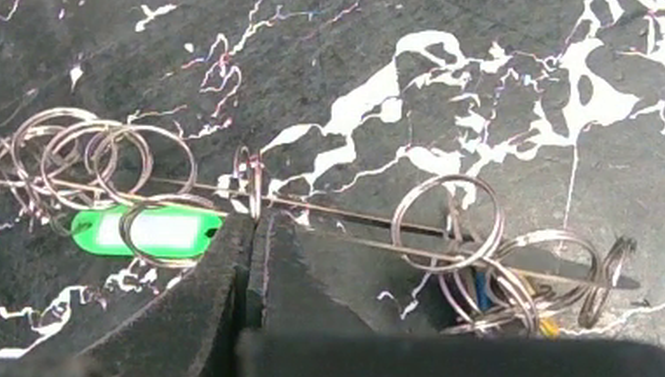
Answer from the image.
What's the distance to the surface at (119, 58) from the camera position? 26.2 centimetres
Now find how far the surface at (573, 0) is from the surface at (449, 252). 8.9 centimetres
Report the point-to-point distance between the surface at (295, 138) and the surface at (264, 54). 3.2 centimetres
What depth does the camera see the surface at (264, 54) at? 25.3 centimetres
